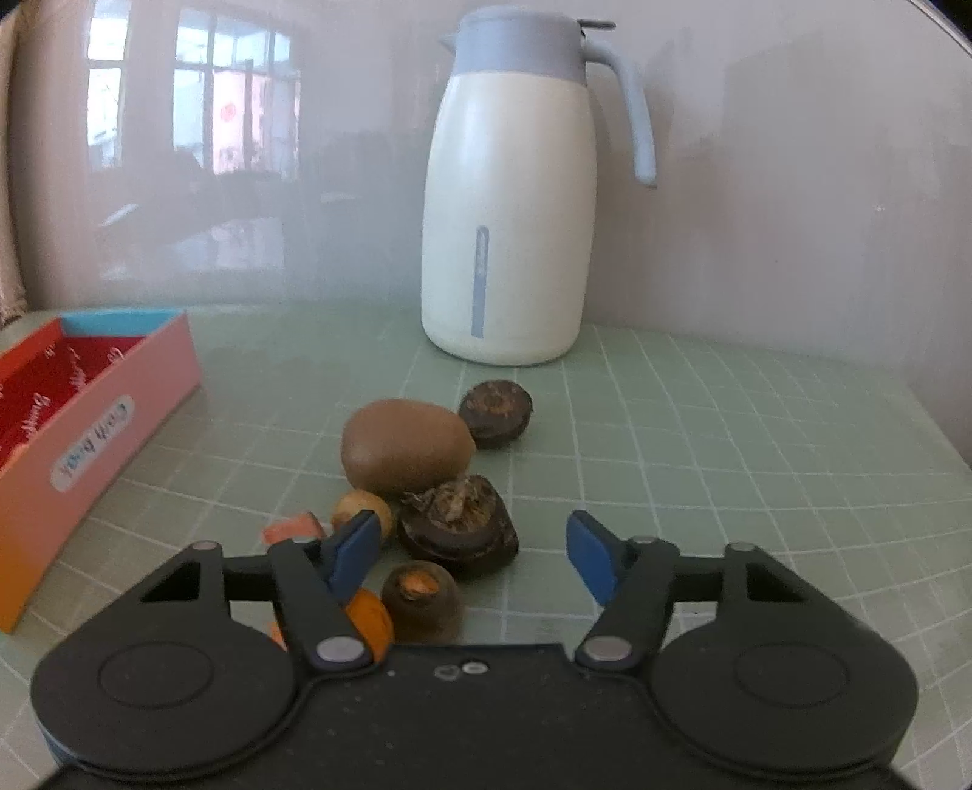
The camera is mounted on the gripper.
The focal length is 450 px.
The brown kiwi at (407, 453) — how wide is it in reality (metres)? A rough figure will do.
About 0.06 m.
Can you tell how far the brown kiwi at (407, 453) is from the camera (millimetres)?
About 185 mm.
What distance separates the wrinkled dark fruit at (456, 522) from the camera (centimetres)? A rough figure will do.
About 17 cm.
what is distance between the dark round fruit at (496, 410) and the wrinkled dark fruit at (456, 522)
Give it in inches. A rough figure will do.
About 3 in.
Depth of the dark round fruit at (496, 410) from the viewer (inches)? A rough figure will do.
About 9 in.
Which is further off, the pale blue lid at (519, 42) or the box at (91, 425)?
The pale blue lid.
